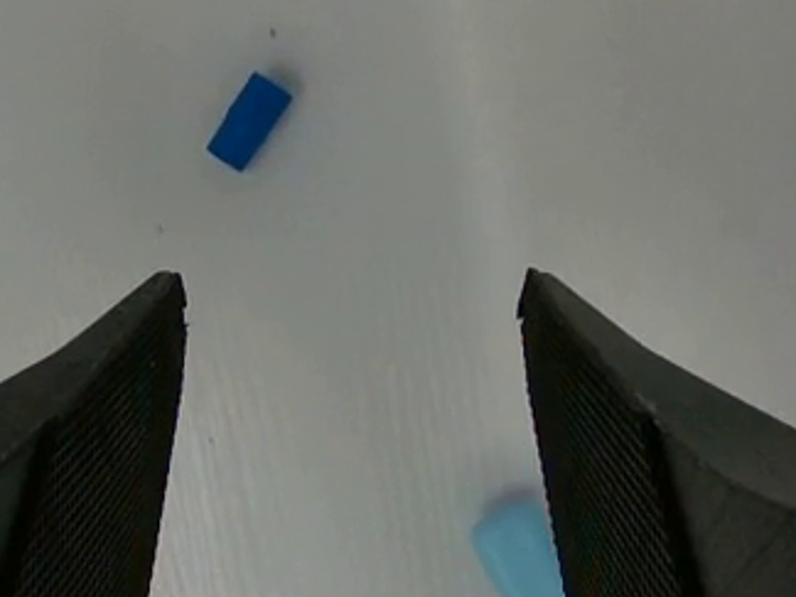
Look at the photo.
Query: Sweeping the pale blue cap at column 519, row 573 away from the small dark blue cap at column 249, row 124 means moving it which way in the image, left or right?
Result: right
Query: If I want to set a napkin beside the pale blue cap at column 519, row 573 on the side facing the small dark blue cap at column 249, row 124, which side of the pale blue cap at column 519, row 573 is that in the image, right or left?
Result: left
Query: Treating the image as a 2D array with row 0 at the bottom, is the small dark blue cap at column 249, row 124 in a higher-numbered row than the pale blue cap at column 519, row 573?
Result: yes
